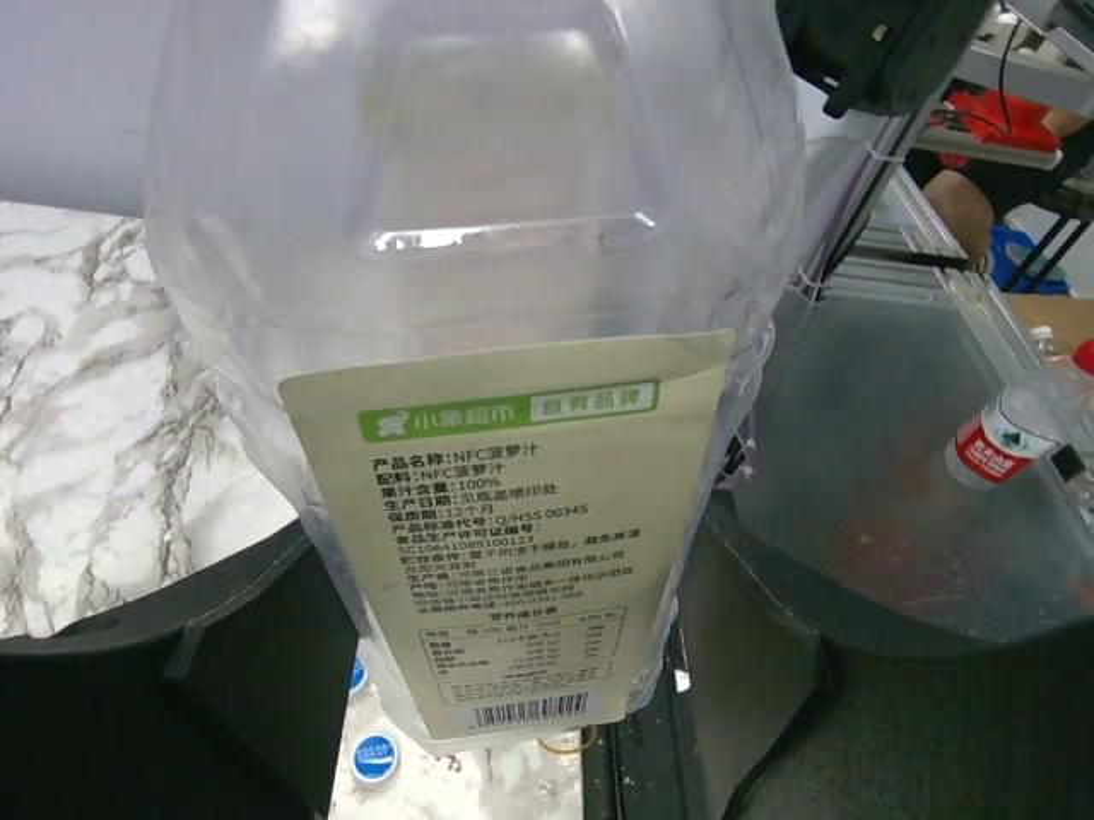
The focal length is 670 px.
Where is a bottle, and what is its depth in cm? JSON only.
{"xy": [1028, 422], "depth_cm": 62.6}
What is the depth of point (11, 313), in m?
0.606
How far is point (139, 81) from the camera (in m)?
0.650
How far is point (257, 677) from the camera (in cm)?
8.7
